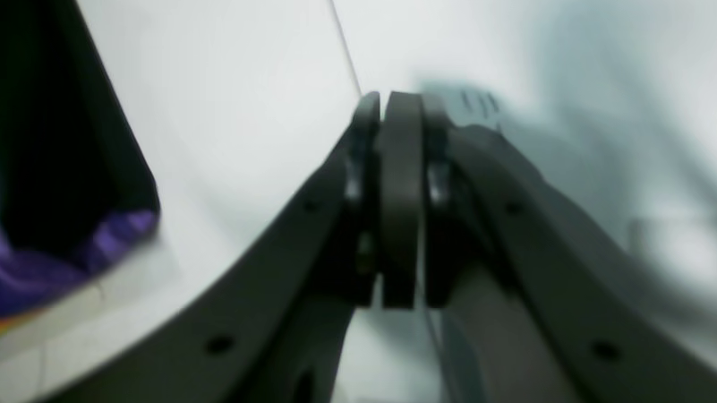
**Question:** please estimate depth for pixel (519, 90)
(Unit: millimetres)
**Answer:** 128 millimetres

**Question:** please estimate depth for pixel (433, 65)
(Unit: millimetres)
**Answer:** 137 millimetres

**Question:** please estimate depth for pixel (129, 278)
(Unit: millimetres)
**Answer:** 216 millimetres

**Question:** please estimate depth for pixel (456, 31)
(Unit: millimetres)
**Answer:** 132 millimetres

**Question:** please estimate depth for pixel (486, 91)
(Unit: millimetres)
**Answer:** 132 millimetres

